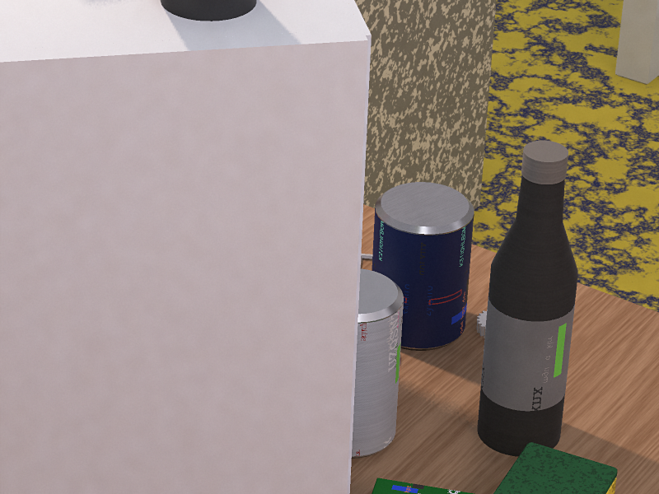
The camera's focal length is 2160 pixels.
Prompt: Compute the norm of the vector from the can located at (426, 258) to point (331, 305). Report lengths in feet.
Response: 1.1 ft

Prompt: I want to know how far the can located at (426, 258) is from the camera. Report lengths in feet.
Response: 5.2 ft

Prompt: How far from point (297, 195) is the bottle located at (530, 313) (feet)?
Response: 1.0 ft

